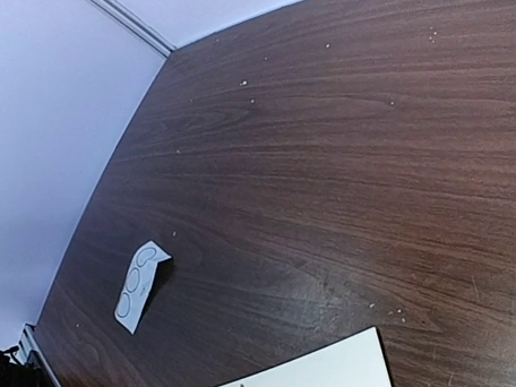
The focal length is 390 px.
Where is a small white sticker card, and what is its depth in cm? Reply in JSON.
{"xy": [147, 258], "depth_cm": 47.5}
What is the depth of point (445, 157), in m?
0.268
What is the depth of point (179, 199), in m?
0.503
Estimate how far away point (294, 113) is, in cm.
41.4
